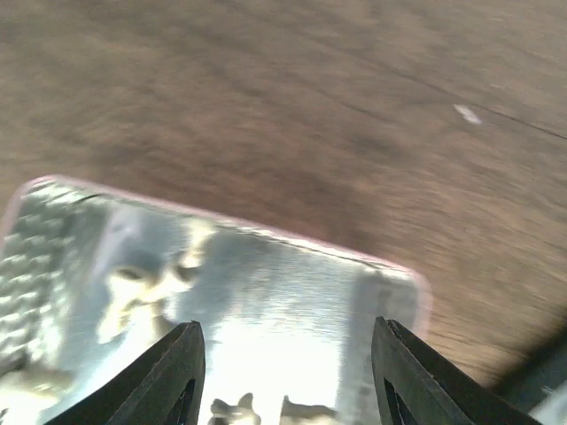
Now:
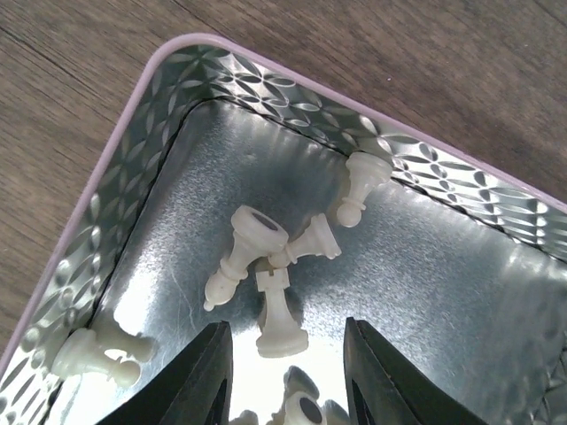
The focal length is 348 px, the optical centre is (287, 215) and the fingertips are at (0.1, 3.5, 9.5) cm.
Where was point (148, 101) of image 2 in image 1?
[31, 212]
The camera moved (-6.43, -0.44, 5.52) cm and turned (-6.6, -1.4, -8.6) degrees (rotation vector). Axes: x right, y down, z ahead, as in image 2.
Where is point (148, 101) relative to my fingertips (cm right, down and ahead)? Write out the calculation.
In image 1: (31, 212)
Lens distortion: small
With the camera's turn undone = (31, 212) rotated by (6.6, 1.4, 8.6) degrees = (47, 135)
Shift in x = 47 − 148 = -101 px
Pixels from centre = 47 − 287 = -240 px
Depth = (focal length × move right − pixels from centre × move ahead) ÷ shift = (348 × (-6.43) − (-240) × 5.52) ÷ (-101) = (-2237.64 − (-1324.8)) ÷ (-101) = -912.84 ÷ (-101) = 9.0 cm
Right of the camera = (x − centre x) × depth ÷ focal length = (148 − 287) × 9.0 ÷ 348 = -3.6 cm
Down from the camera = (y − centre y) × depth ÷ focal length = (101 − 215) × 9.0 ÷ 348 = -2.9 cm
Offset = (right, down, depth) − fingertips = (-3.6, -2.9, 9.0) − (0.1, 3.5, 9.5) = (-3.7, -6.4, -0.5) cm
Between the fingers? no
